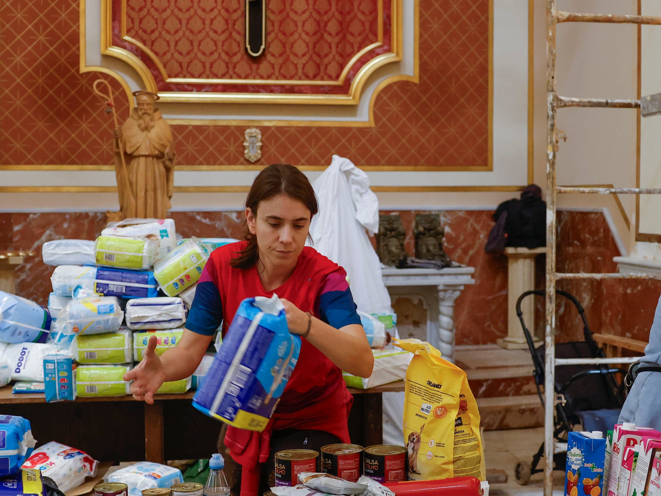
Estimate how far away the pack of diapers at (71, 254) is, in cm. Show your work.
Opposite edges: (42, 252), (95, 252)
True size ≈ 22.5 cm
Apparent size = 95 − 42 = 53 px
Focal length ≈ 1010 px
Depth = focal length × true size ÷ apparent size = 1010 × 22.5 ÷ 53 = 428.8 cm
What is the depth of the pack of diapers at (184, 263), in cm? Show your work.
Opposite edges: (159, 289), (207, 250)
True size ≈ 24.8 cm
Apparent size = √((207 − 159)² + (289 − 250)²) = 62 px
Depth = focal length × true size ÷ apparent size = 1010 × 24.8 ÷ 62 = 404.0 cm
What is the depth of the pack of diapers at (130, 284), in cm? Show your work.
Opposite edges: (95, 280), (157, 286)
True size ≈ 24.8 cm
Apparent size = √((157 − 95)² + (286 − 280)²) = 62 px
Depth = focal length × true size ÷ apparent size = 1010 × 24.8 ÷ 62 = 404.0 cm
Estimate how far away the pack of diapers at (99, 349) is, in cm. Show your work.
Opposite edges: (73, 351), (132, 345)
True size ≈ 21.9 cm
Apparent size = √((132 − 73)² + (351 − 345)²) = 59 px
Depth = focal length × true size ÷ apparent size = 1010 × 21.9 ÷ 59 = 374.9 cm
